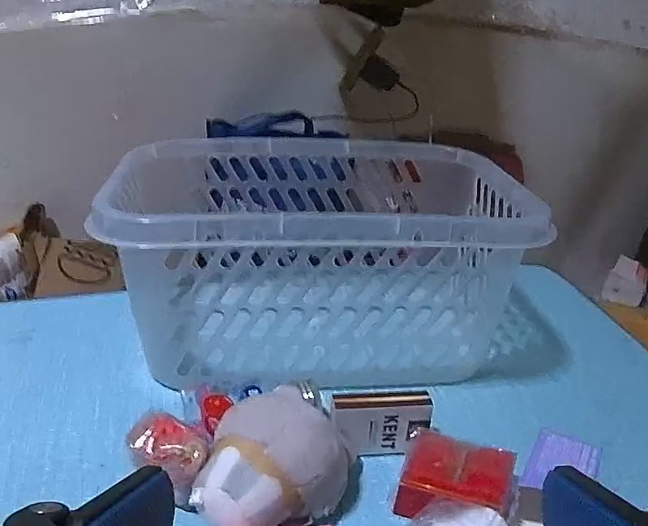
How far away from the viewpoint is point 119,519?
0.340 ft

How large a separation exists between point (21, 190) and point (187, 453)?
3.201 feet

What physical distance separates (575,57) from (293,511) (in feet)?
3.856

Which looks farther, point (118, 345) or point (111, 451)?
point (118, 345)

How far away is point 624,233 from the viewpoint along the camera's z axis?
1343 mm

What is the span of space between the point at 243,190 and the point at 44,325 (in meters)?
0.195

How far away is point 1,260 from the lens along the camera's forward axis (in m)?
1.014

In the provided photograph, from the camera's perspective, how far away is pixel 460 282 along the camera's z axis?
14.20 inches

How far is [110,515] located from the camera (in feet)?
0.332

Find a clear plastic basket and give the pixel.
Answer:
(324, 239)

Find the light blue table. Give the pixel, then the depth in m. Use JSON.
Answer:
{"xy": [32, 393], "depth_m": 0.368}

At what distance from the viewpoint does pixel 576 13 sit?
3.632 ft

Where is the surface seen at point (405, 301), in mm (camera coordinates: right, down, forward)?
(49, 23, 363)

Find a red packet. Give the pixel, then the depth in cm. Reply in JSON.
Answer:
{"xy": [457, 474], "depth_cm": 29.2}

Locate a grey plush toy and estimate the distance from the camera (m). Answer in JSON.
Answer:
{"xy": [275, 465], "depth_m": 0.262}

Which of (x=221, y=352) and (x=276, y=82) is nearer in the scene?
(x=221, y=352)

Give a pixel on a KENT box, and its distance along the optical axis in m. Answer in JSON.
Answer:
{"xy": [380, 421], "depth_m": 0.324}

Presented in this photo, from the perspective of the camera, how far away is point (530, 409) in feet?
1.249

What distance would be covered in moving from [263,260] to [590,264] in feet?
4.041

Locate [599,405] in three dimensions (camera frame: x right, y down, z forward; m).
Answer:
(0.195, 0.098, 0.387)

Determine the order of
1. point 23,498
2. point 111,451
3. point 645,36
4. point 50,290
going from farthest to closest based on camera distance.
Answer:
1. point 645,36
2. point 50,290
3. point 111,451
4. point 23,498

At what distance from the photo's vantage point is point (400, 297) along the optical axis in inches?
14.19
